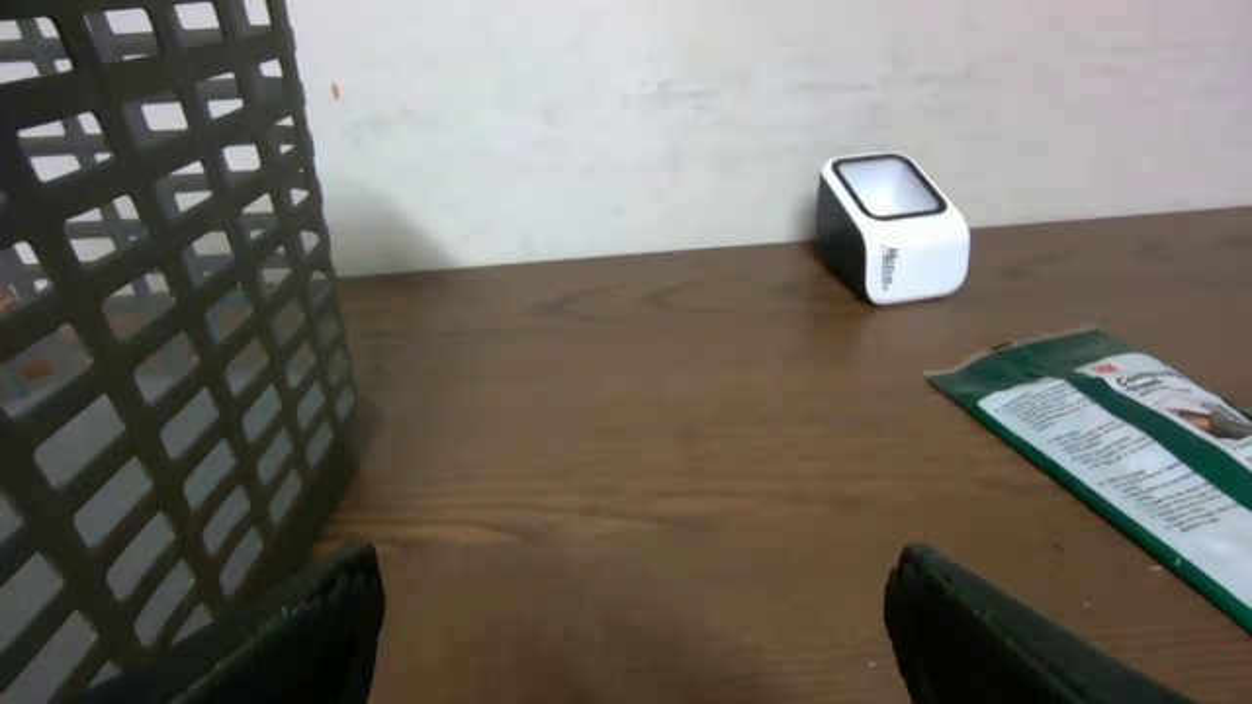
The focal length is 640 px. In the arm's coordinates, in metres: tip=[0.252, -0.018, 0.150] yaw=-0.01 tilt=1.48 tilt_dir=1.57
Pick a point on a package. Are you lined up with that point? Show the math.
Package: pixel (1137, 439)
Spot straight below the gripper: below the picture
Gap right in the picture ≈ 0.259 m
Gap up in the picture ≈ 0.195 m
Picture right, in the arm's axes = (cos(yaw), sin(yaw)) = (cos(-0.01), sin(-0.01)) = (1.000, -0.010)
Picture up, in the arm's axes = (-sin(yaw), cos(yaw)) = (0.010, 1.000)
Move = gap right × picture right + gap up × picture up = 0.259 × (1.000, -0.010) + 0.195 × (0.010, 1.000) = (0.261, 0.192) m
New position = tip + move = (0.252, -0.018) + (0.261, 0.192) = (0.513, 0.174) m
Length of the move = √(0.261² + 0.192²) = 0.324 m
Lined up (within 0.02 m)? 0.324 ≥ 0.02, so no
